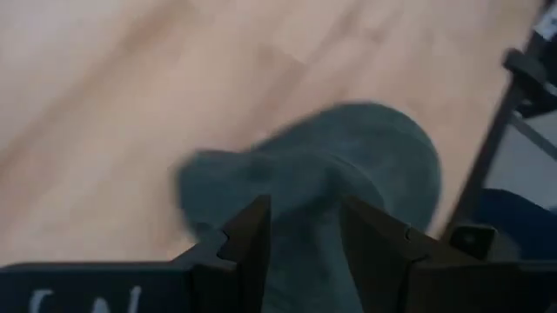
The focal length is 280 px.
Prompt: am i left of the hat at x=365, y=156
Return a boolean.
Response: true

Prompt: How far forward of the tool tip is the hat at x=365, y=156, along the tool axis? A rough figure will do.
Response: 12 centimetres

